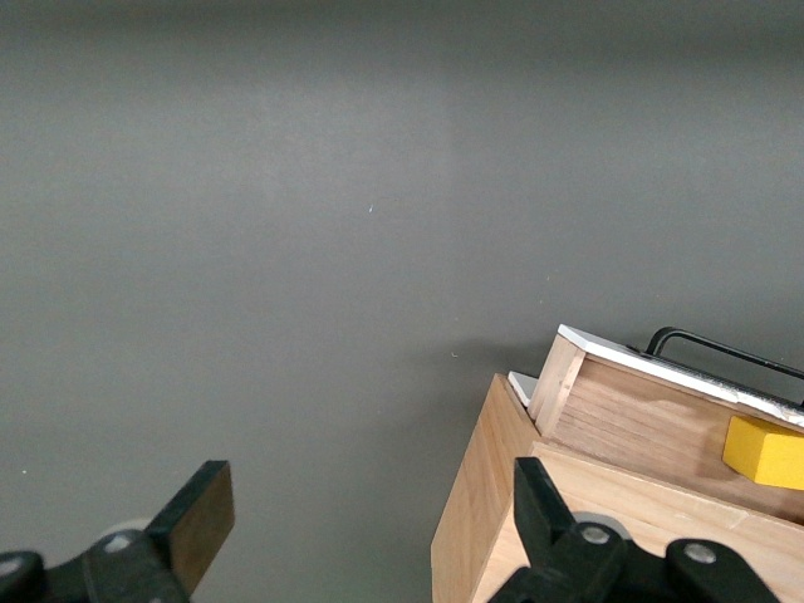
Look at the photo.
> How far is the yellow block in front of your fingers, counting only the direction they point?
25.2 cm
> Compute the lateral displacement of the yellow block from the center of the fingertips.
32.6 cm right
